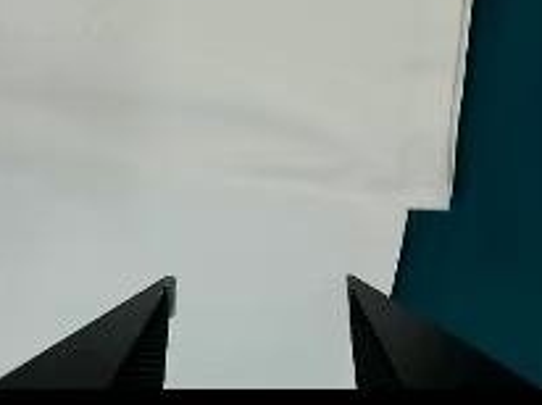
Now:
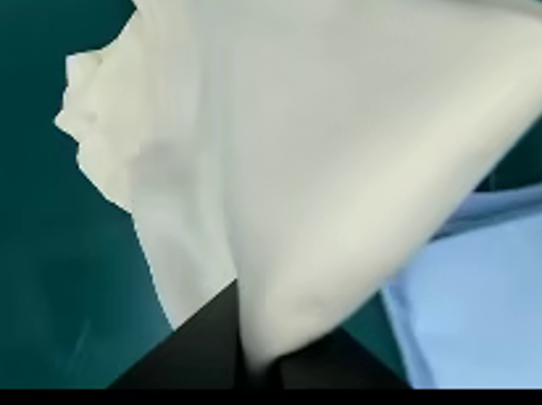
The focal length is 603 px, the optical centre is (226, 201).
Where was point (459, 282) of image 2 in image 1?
out of view
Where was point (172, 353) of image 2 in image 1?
on the gripper
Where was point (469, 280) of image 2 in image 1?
out of view
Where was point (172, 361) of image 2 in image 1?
on the gripper
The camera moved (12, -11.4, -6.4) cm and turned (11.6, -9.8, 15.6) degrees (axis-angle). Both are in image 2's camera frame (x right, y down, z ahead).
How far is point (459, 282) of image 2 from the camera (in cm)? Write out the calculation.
Match in image 1: out of view, so can't triangulate
Depth by eye ~ 31.8 cm
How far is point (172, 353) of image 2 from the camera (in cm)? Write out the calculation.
Match in image 1: it moves with the camera, so can't triangulate
Depth by eye ~ 11.8 cm
